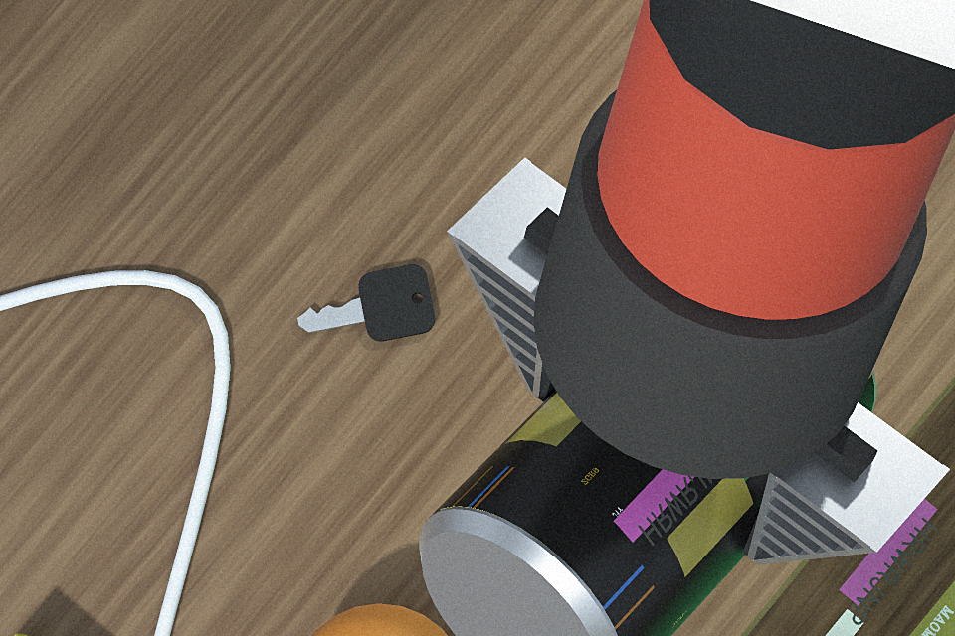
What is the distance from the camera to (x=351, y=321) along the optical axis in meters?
1.233

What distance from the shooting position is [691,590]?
89.7 centimetres

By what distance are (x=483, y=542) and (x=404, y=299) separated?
360 mm

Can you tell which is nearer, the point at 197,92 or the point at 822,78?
the point at 822,78

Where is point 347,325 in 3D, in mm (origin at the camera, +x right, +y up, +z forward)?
(-46, -3, 1235)

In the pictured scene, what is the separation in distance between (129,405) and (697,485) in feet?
1.260

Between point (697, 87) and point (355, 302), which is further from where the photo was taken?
point (355, 302)

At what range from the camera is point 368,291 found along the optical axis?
1234mm

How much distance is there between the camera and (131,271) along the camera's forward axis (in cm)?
123.4

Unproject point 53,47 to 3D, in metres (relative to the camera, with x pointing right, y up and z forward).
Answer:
(-0.151, 0.096, 1.247)

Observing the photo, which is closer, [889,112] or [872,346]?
[889,112]

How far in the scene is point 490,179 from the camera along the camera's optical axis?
4.073ft

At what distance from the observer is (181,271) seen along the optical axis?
1238mm

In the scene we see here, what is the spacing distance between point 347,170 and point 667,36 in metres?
0.500

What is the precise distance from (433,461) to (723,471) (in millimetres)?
392

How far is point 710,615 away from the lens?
1.224 m

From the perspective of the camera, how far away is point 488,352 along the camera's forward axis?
1235 millimetres

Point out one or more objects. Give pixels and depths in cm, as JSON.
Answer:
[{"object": "key", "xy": [381, 306], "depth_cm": 123.3}]
